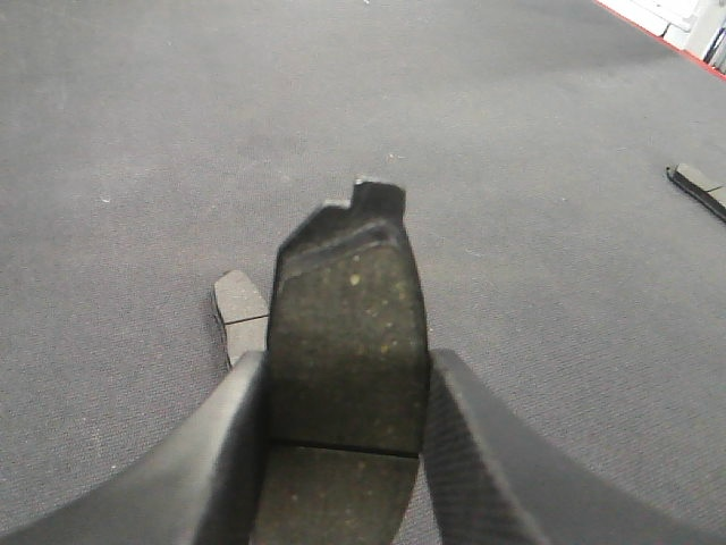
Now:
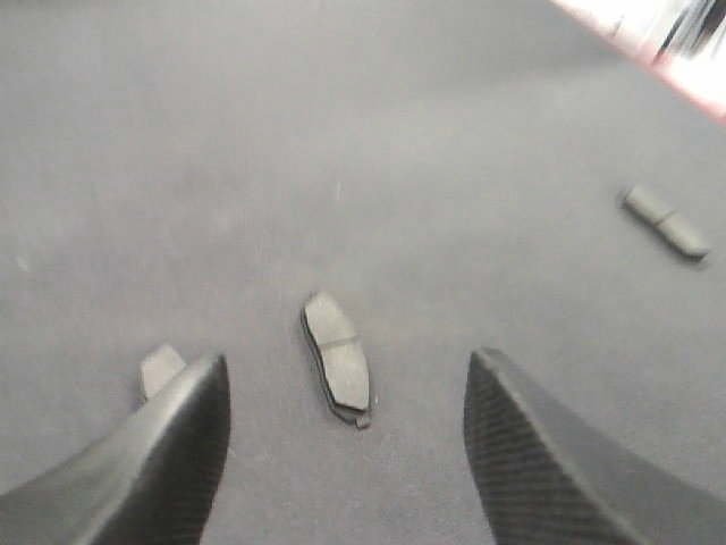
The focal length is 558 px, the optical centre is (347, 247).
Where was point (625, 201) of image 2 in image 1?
[674, 173]
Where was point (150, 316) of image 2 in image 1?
[219, 248]
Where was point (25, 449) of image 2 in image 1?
[108, 348]
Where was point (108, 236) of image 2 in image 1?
[181, 183]
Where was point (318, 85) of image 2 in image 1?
[371, 68]
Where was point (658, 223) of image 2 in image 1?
[709, 191]
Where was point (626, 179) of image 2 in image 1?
[675, 155]
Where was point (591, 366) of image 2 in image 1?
[644, 313]
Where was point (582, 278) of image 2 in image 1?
[633, 238]
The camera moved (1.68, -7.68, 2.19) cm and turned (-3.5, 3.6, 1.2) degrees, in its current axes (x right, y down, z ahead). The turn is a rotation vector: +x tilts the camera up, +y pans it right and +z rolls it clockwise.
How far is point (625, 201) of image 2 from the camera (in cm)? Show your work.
Same point in image 1: (674, 173)
Lens distortion: small
Without the rotation = (674, 173) rotated by (3.5, -3.6, -1.2) degrees = (630, 135)
Disparity in y = 135 − 201 = -66 px
Pixels from centre = 135 − 247 = -112 px
Depth = (focal length × move down − pixels from centre × move ahead) / disparity = (558 × (-7.68) − (-112) × 2.19) / (-66) = (-4285.44 − (-245.28)) / (-66) = -4040.16 / (-66) = 61.2 cm
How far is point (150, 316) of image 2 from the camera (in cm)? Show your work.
Same point in image 1: (219, 248)
Lens distortion: small
Without the rotation = (219, 248) rotated by (3.5, -3.6, -1.2) degrees = (181, 217)
Disparity in y = 217 − 316 = -99 px
Pixels from centre = 217 − 247 = -30 px
Depth = (focal length × move down − pixels from centre × move ahead) / disparity = (558 × (-7.68) − (-30) × 2.19) / (-99) = (-4285.44 − (-65.7)) / (-99) = -4219.74 / (-99) = 42.6 cm
